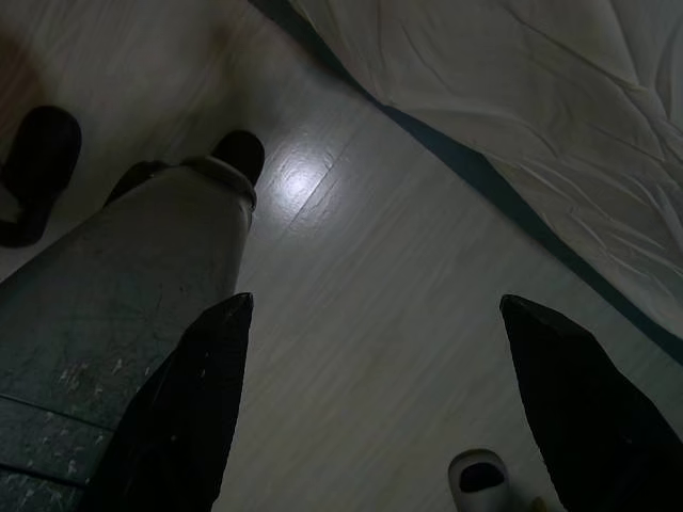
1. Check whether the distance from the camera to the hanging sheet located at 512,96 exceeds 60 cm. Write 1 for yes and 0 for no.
0
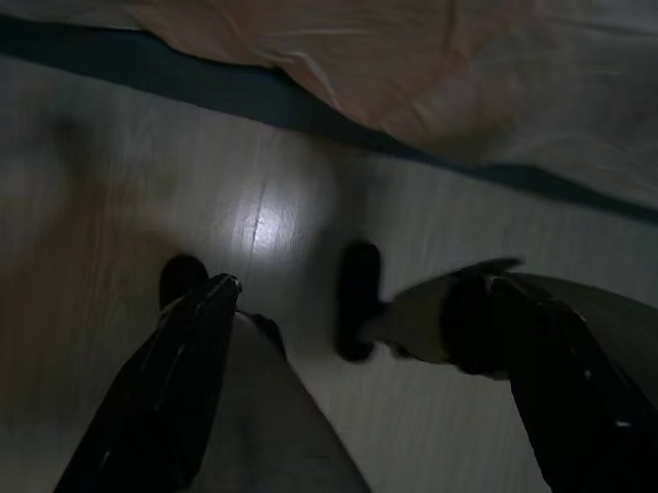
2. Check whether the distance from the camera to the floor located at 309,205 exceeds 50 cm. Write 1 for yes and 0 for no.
1
